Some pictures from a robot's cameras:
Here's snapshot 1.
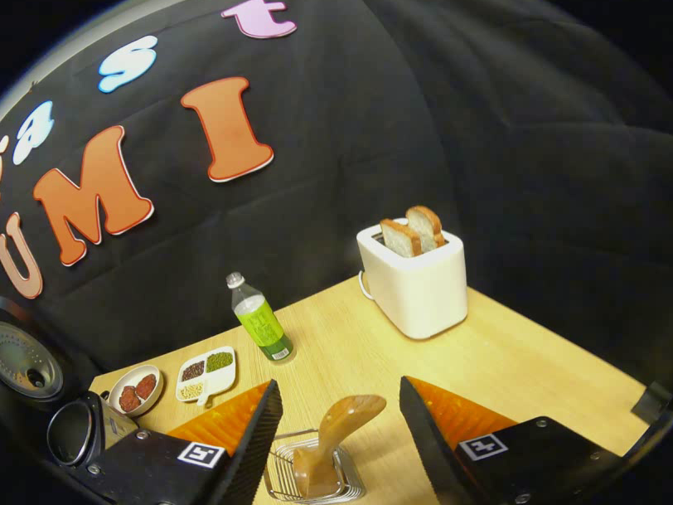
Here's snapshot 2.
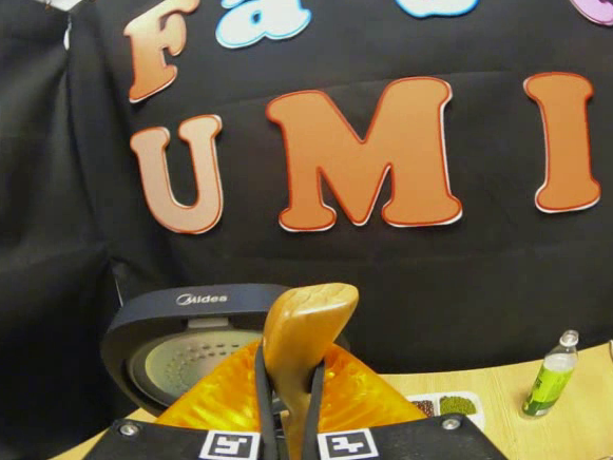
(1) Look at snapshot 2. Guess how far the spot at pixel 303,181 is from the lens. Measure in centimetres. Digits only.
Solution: 66.5
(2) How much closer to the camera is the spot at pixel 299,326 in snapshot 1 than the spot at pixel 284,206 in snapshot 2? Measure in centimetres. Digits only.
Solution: 14.0
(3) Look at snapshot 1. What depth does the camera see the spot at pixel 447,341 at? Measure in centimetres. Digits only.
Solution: 37.2
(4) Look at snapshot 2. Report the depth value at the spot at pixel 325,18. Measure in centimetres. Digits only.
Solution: 57.3
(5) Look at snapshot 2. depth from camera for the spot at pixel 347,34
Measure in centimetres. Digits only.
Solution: 57.0
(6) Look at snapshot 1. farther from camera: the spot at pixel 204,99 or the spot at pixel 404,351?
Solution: spot at pixel 204,99
